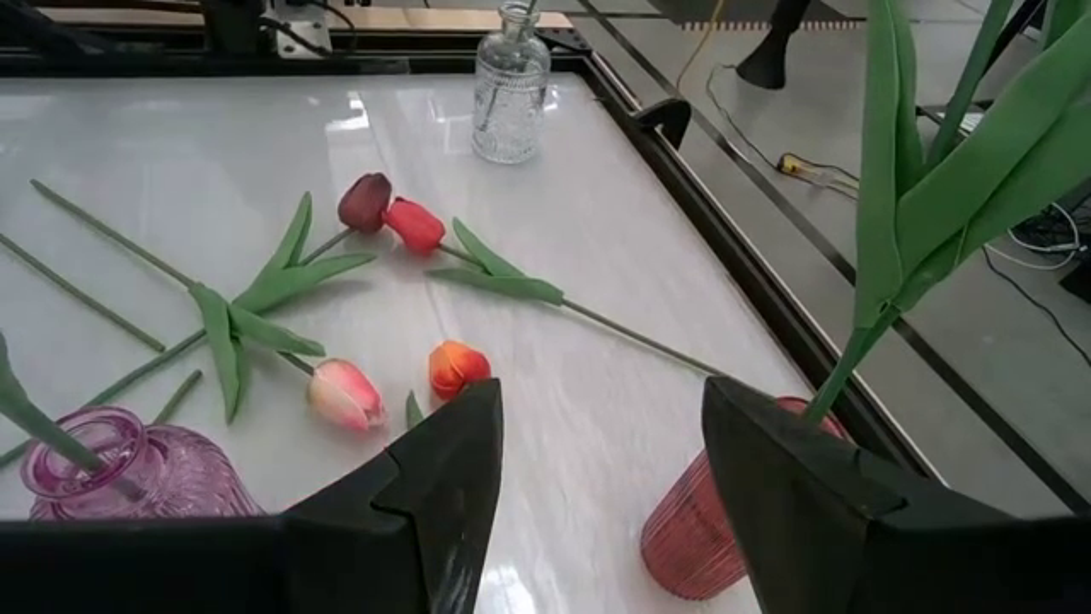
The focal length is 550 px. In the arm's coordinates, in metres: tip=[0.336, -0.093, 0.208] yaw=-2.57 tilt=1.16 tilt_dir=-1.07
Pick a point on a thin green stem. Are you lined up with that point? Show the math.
Thin green stem: pixel (36, 263)
Spot straight below the gripper: below the image
Gap right in the image: about -0.319 m
Gap up in the image: about 0.207 m
Image right, in the arm's axes = (cos(yaw), sin(yaw)) = (cos(-2.57), sin(-2.57)) = (-0.841, -0.541)
Image up, in the arm's axes = (-sin(yaw), cos(yaw)) = (0.541, -0.841)
Move = gap right * image right + gap up * image up = -0.319 * (-0.841, -0.541) + 0.207 * (0.541, -0.841) = (0.380, -0.002) m
New position = tip + move = (0.336, -0.093) + (0.380, -0.002) = (0.716, -0.095) m
Distance to move = sqrt(0.380^2 + (-0.002)^2) = 0.380 m
Lined up (within 0.02 m)? 0.380 >= 0.02, so no
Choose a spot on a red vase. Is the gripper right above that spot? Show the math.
Red vase: pixel (694, 563)
Spot straight below the gripper: below the image
Gap right in the image: about 0.083 m
Gap up in the image: about 0.035 m
Image right, in the arm's axes = (cos(yaw), sin(yaw)) = (cos(-2.57), sin(-2.57)) = (-0.841, -0.541)
Image up, in the arm's axes = (-sin(yaw), cos(yaw)) = (0.541, -0.841)
Move = gap right * image right + gap up * image up = 0.083 * (-0.841, -0.541) + 0.035 * (0.541, -0.841) = (-0.051, -0.074) m
New position = tip + move = (0.336, -0.093) + (-0.051, -0.074) = (0.285, -0.167) m
Distance to move = sqrt((-0.051)^2 + (-0.074)^2) = 0.090 m
Lined up (within 0.02 m)? 0.090 >= 0.02, so no
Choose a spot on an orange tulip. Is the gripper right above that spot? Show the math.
Orange tulip: pixel (456, 360)
Spot straight below the gripper: below the image
Gap right in the image: about -0.041 m
Gap up in the image: about 0.147 m
Image right, in the arm's axes = (cos(yaw), sin(yaw)) = (cos(-2.57), sin(-2.57)) = (-0.841, -0.541)
Image up, in the arm's axes = (-sin(yaw), cos(yaw)) = (0.541, -0.841)
Move = gap right * image right + gap up * image up = -0.041 * (-0.841, -0.541) + 0.147 * (0.541, -0.841) = (0.114, -0.101) m
New position = tip + move = (0.336, -0.093) + (0.114, -0.101) = (0.450, -0.194) m
Distance to move = sqrt(0.114^2 + (-0.101)^2) = 0.152 m
Lined up (within 0.02 m)? 0.152 >= 0.02, so no
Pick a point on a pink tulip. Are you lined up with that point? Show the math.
Pink tulip: pixel (343, 394)
Spot straight below the gripper: below the image
Gap right in the image: about -0.098 m
Gap up in the image: about 0.114 m
Image right, in the arm's axes = (cos(yaw), sin(yaw)) = (cos(-2.57), sin(-2.57)) = (-0.841, -0.541)
Image up, in the arm's axes = (-sin(yaw), cos(yaw)) = (0.541, -0.841)
Move = gap right * image right + gap up * image up = -0.098 * (-0.841, -0.541) + 0.114 * (0.541, -0.841) = (0.144, -0.043) m
New position = tip + move = (0.336, -0.093) + (0.144, -0.043) = (0.480, -0.136) m
Distance to move = sqrt(0.144^2 + (-0.043)^2) = 0.150 m
Lined up (within 0.02 m)? 0.150 >= 0.02, so no
